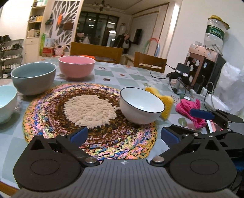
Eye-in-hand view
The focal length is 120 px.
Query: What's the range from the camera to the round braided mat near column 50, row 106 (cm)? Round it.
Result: 25 centimeters.
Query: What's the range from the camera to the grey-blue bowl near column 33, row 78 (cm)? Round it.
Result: 21 centimeters.
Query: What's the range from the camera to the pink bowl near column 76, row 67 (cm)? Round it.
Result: 37 centimeters.
